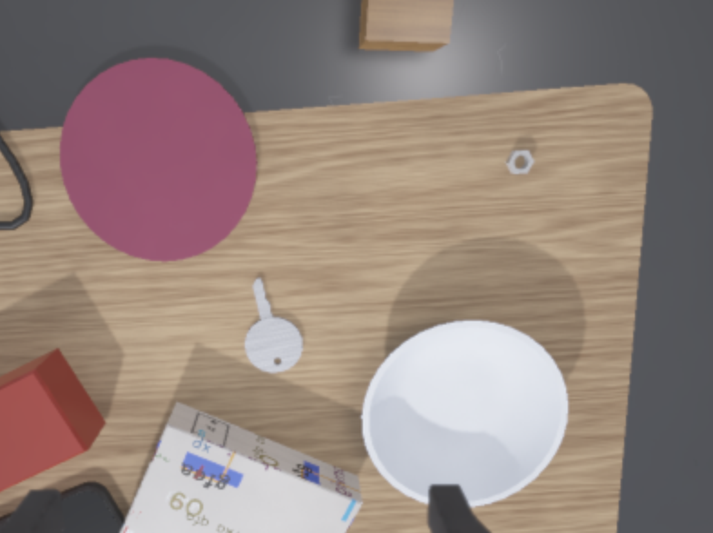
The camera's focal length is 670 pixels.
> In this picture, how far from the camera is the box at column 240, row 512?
Approximately 30.8 centimetres.
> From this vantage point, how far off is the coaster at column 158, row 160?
Approximately 29.4 centimetres.
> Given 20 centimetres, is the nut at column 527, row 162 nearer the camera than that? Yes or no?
No.
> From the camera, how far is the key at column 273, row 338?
Approximately 31.6 centimetres.
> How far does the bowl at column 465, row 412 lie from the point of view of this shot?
Approximately 33.1 centimetres.
